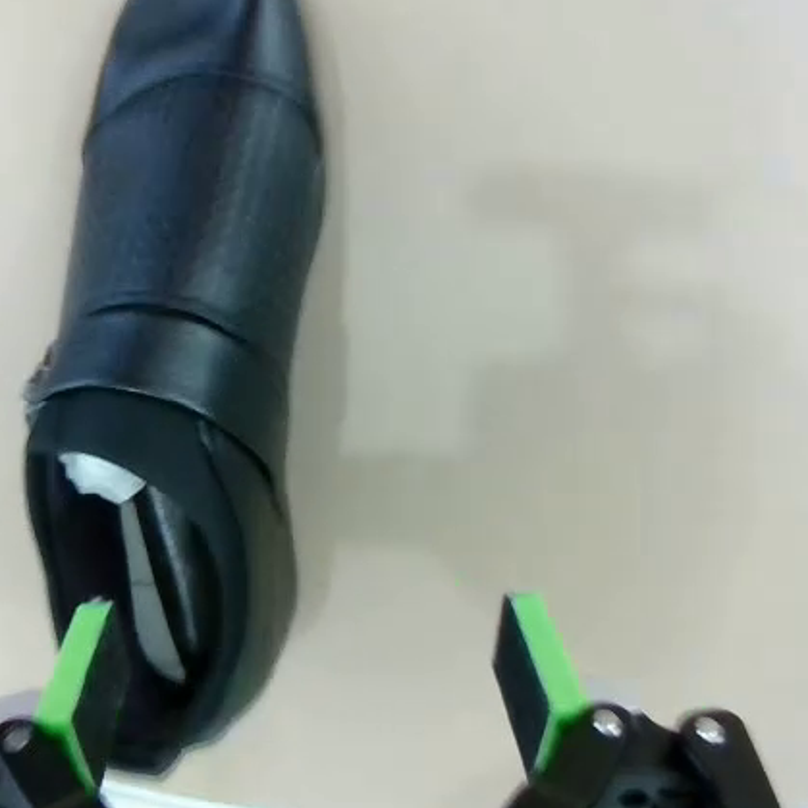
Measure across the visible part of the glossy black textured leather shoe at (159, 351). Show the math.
Actual span ≈ 6.5 cm
Opposite edges: (54, 344), (291, 361)
Apparent span = √((291 − 54)² + (361 − 344)²) = 238 px
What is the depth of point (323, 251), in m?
0.235
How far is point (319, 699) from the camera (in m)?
0.280
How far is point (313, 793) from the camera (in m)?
0.293
